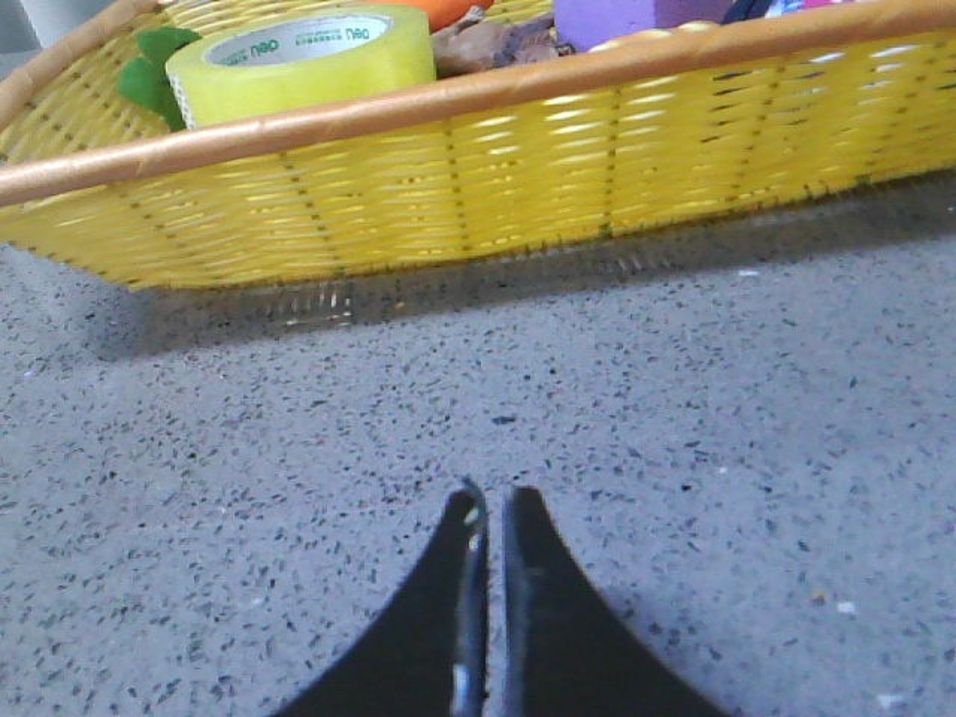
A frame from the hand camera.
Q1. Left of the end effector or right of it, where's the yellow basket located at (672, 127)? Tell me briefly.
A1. The yellow basket located at (672, 127)? right.

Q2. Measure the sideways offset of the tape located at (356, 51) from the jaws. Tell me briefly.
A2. 1.9 in left, approximately.

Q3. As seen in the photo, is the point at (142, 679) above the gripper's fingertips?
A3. No.

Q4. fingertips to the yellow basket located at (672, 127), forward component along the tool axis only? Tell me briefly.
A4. Something like 4.5 in.

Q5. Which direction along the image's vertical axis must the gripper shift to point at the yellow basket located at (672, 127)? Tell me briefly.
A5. Looks like up.

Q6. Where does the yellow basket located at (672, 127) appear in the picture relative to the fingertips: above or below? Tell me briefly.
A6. In the picture, the yellow basket located at (672, 127) is above the fingertips.

